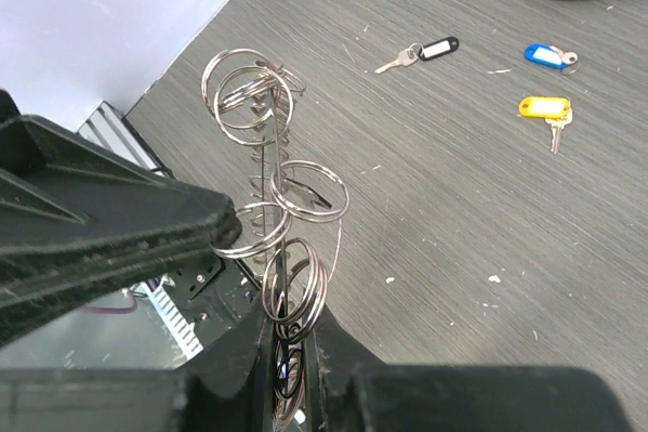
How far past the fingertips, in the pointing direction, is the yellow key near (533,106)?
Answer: 12.8 inches
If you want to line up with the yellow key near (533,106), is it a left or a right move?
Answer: Right
